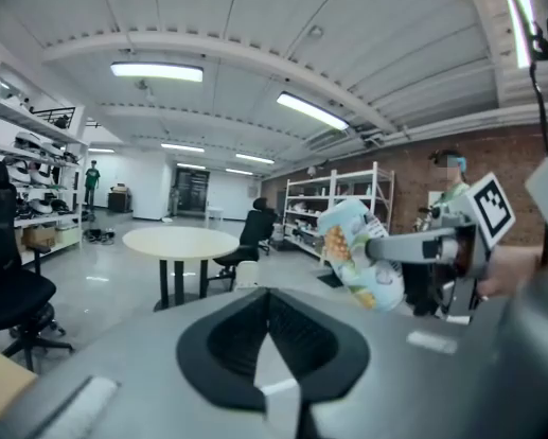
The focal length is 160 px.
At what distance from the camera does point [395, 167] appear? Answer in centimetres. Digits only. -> 236.3
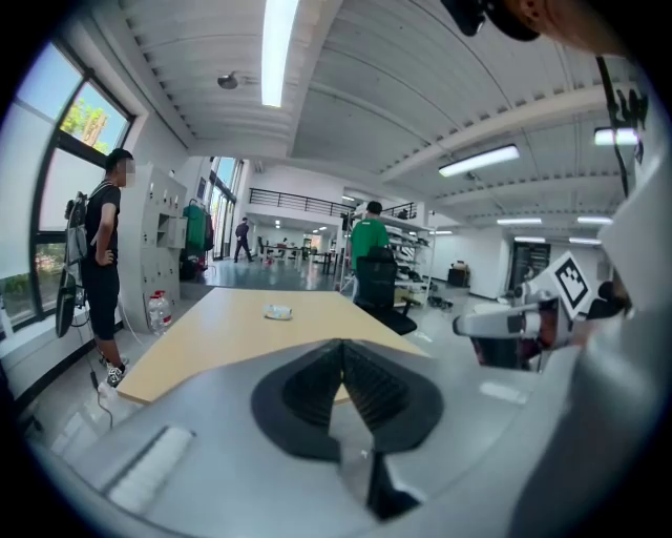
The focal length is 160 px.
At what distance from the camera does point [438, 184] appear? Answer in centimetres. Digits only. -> 279.0
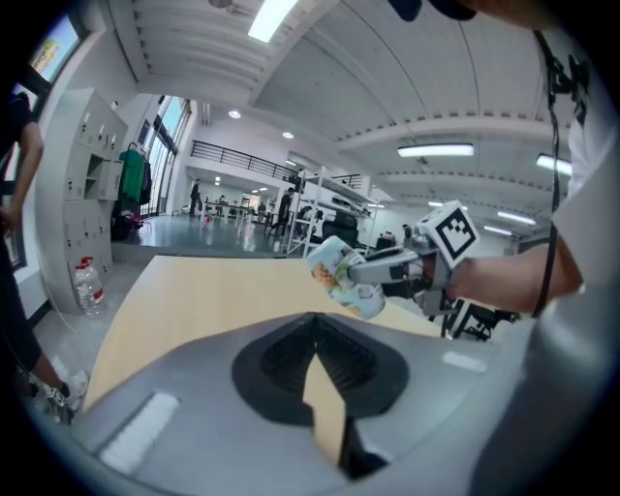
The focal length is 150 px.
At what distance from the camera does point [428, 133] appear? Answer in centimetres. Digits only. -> 133.8
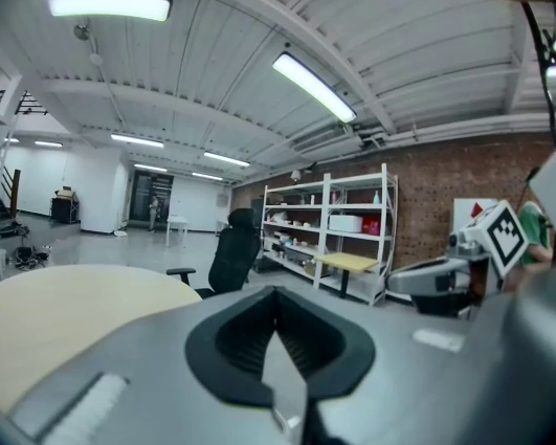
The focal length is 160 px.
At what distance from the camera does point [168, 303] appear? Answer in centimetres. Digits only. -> 50.3
